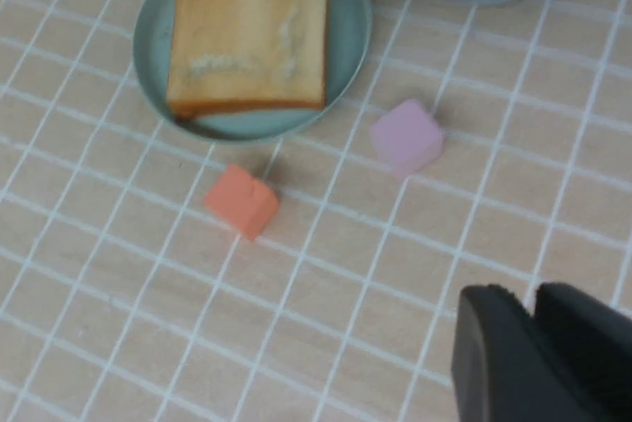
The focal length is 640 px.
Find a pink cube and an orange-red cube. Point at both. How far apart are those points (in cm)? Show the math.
Pink cube: at (407, 136), depth ~ 43.1 cm
Orange-red cube: at (242, 200), depth ~ 43.8 cm
Offset across the image ~ 12.0 cm
Depth offset = 43.8 - 43.1 = 0.7 cm
Total distance = sqrt(offset across the image**2 + depth offset**2) = sqrt(12.0**2 + 0.7**2) = 12.0 cm
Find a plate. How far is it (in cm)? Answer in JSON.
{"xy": [351, 22], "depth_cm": 50.3}
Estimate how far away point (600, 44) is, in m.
0.463
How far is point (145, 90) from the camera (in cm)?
50.0
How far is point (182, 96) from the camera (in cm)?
46.9
